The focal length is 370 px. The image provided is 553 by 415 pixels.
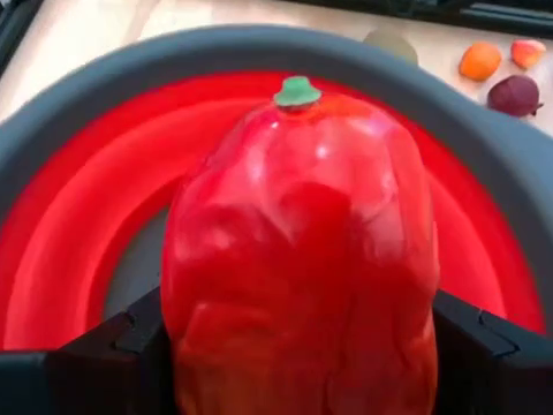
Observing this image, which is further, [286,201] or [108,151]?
[108,151]

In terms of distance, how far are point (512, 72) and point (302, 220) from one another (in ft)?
1.727

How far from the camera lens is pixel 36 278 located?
124 mm

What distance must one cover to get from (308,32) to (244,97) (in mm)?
36

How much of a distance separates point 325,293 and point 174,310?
1.08 inches

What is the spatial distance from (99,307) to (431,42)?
0.496m

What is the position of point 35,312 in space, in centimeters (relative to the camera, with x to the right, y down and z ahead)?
(-8.2, 3.6, 12.1)

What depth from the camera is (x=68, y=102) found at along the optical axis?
0.125 meters

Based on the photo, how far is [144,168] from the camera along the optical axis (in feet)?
0.515

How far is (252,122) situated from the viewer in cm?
7.6

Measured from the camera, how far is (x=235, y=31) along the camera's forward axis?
0.147 meters

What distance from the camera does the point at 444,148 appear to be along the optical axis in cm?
14.8

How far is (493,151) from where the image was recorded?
0.137 meters

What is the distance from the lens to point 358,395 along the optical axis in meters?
0.068

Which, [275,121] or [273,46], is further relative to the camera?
[273,46]

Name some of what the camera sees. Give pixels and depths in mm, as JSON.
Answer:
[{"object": "fruit", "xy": [303, 254], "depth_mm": 64}]

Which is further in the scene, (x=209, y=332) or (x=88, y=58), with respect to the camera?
(x=88, y=58)

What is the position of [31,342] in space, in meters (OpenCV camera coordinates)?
(-0.080, 0.044, 0.116)
